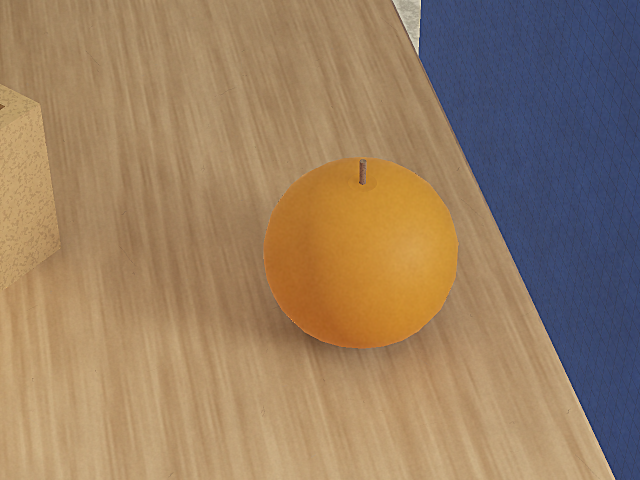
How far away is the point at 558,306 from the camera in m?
1.361

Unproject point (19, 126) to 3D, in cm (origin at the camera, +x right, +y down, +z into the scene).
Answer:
(-11.7, -4.4, 58.8)

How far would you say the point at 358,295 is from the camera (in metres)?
0.553

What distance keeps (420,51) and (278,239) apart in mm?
1199

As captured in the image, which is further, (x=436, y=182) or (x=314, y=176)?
(x=436, y=182)

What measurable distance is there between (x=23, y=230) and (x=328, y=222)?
0.455 feet

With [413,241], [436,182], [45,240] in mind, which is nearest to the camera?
[413,241]

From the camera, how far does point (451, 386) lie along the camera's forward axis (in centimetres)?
58.1

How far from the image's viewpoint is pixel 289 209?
0.568 m

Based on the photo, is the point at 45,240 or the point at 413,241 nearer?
the point at 413,241

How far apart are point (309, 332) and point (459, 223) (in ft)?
0.355

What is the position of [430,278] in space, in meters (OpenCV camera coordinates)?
(0.041, 0.014, 0.561)

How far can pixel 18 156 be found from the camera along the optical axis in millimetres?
595

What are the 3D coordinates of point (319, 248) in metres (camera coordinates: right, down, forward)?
(0.000, 0.003, 0.553)

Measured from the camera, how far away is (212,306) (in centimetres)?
61.4

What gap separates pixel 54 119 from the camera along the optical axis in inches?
28.00

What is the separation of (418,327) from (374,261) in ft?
0.131

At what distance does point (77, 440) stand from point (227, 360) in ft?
0.223

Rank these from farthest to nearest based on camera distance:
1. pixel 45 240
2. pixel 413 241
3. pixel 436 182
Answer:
pixel 436 182 → pixel 45 240 → pixel 413 241

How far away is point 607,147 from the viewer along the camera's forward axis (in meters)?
1.184

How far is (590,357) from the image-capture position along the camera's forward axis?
1.293m

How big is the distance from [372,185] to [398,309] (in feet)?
0.155

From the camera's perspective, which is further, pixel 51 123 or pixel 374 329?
pixel 51 123
